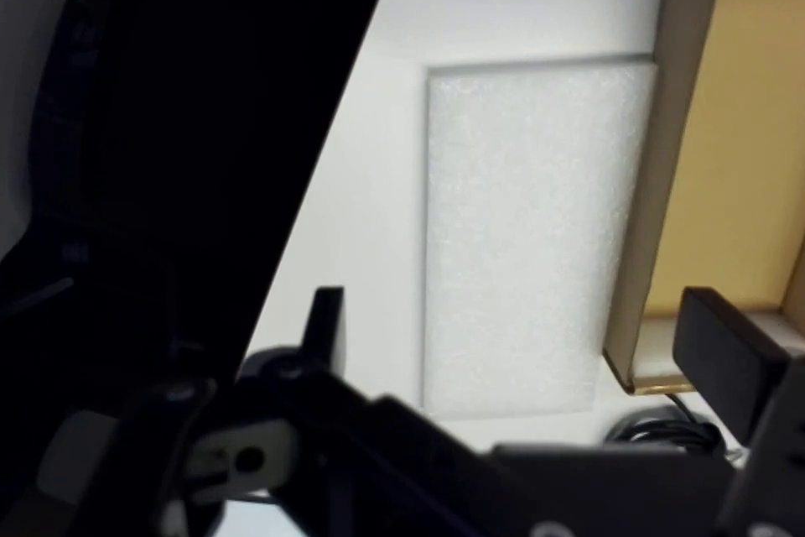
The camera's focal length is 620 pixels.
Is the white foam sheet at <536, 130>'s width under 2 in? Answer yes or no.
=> No.
